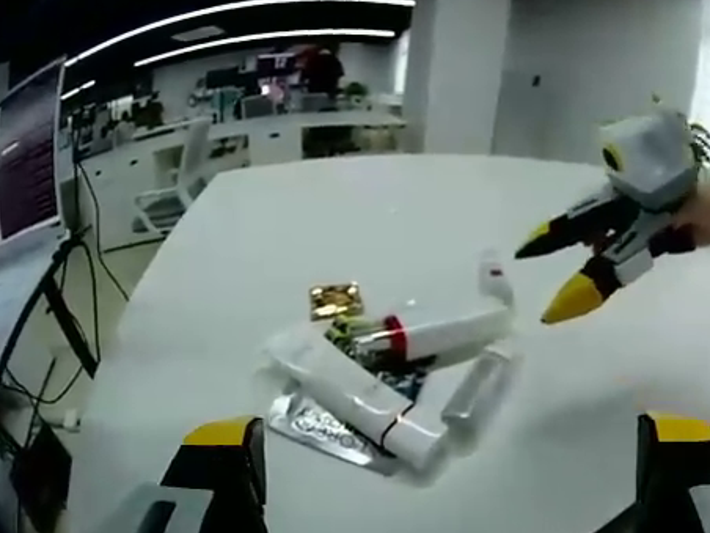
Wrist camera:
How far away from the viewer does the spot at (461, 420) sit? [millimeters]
About 242 millimeters
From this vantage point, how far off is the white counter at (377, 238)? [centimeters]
About 55.8 centimeters
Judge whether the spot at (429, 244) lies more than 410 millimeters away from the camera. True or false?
True
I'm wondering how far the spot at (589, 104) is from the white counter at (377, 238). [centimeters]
About 273.3 centimeters
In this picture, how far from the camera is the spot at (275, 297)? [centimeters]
About 42.2 centimeters
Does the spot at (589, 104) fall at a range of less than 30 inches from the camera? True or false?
False
